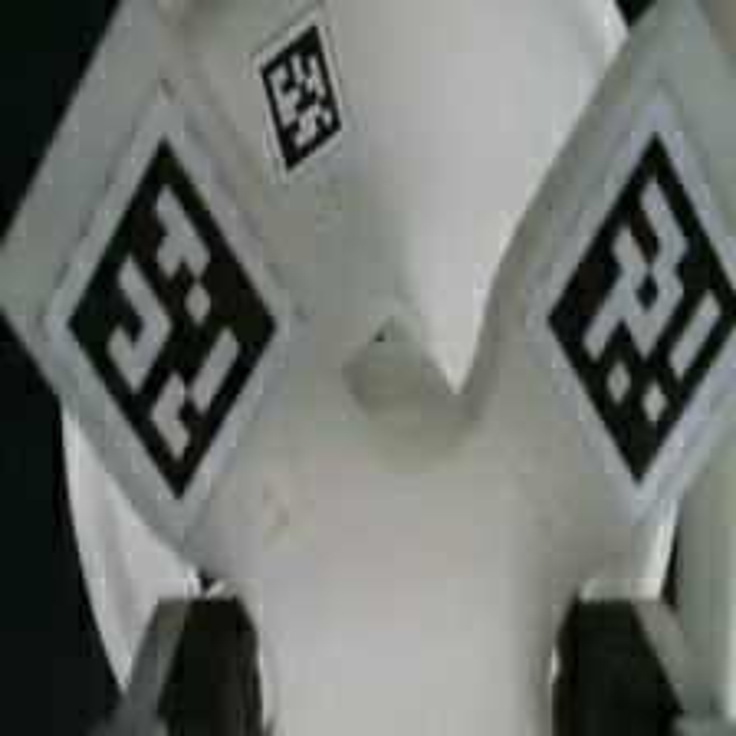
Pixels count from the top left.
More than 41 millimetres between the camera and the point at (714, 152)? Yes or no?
yes

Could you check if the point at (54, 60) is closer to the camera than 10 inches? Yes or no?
yes

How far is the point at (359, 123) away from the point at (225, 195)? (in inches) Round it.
5 inches

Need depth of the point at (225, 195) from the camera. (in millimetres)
62 millimetres

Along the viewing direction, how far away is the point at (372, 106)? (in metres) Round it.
0.17 metres

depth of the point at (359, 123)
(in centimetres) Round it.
17 centimetres

